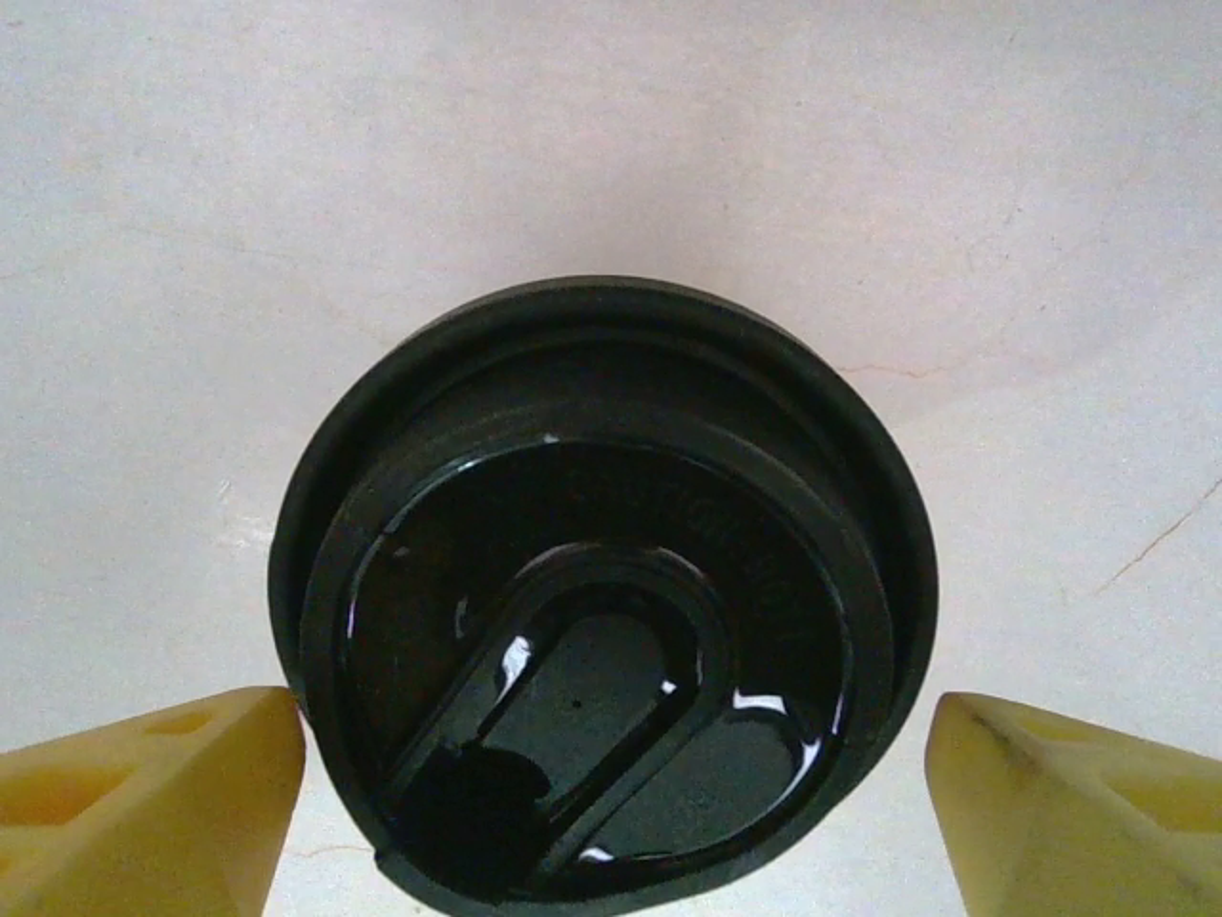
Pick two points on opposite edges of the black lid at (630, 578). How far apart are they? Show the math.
Real span: about 7.9 cm
Opposite edges: (310, 720), (899, 460)
Apparent span = sqrt((899 - 310)^2 + (720 - 460)^2) = 644 px
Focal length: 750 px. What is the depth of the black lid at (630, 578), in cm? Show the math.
Distance from the camera = focal length * real span / apparent span = 750 * 7.9 / 644 = 9.2 cm
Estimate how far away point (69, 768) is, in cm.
7.2
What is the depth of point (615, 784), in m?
0.09
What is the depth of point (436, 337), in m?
0.09
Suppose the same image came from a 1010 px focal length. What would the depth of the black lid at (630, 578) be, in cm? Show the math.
Distance from the camera = focal length * real span / apparent span = 1010 * 7.9 / 644 = 12.4 cm
